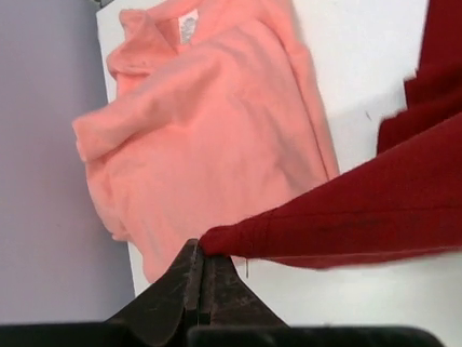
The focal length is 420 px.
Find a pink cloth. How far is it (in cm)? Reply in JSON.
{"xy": [213, 136], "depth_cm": 36.6}
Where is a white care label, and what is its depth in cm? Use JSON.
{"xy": [188, 21], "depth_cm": 43.2}
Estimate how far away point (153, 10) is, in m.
0.447
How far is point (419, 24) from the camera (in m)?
0.314
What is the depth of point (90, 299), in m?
0.443
